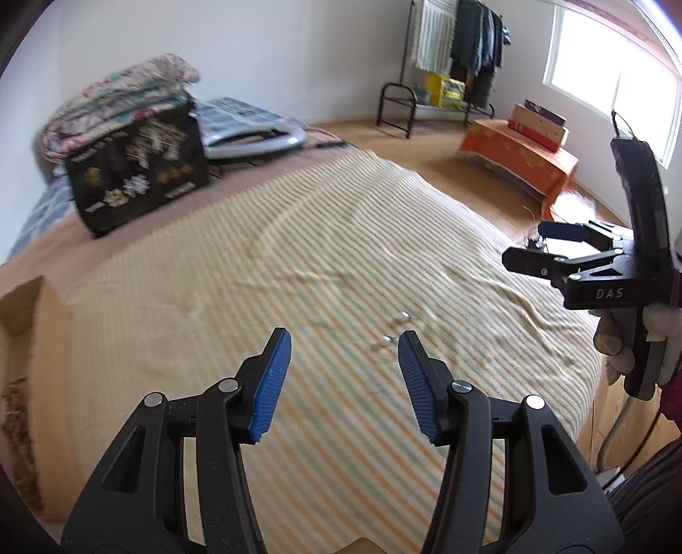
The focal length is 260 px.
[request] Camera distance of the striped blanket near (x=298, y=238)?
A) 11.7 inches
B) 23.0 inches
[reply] A)
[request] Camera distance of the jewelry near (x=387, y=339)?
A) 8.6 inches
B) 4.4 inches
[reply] A)
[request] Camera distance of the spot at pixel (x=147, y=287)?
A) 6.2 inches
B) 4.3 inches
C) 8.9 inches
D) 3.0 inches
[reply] C)
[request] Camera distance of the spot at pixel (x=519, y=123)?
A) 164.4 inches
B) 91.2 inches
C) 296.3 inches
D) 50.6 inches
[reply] D)
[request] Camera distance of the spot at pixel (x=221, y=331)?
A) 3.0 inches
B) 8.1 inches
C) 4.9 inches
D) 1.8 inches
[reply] B)
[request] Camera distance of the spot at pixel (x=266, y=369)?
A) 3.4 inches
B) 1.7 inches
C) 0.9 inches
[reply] A)
